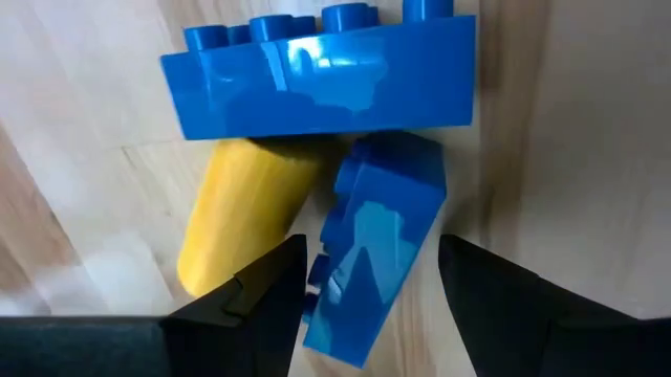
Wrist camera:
1. I'm aiming for the yellow cylinder near column 241, row 209: left or right from here?
Left.
2. I'm aiming for the blue studded brick near column 326, row 72: left or right from here?
Left.
3. Find: distance between gripper tips and the blue sloped block near column 377, row 261. Use m.
0.027 meters.
4. please estimate depth for the yellow cylinder near column 241, row 209
Use m.
0.085 meters.
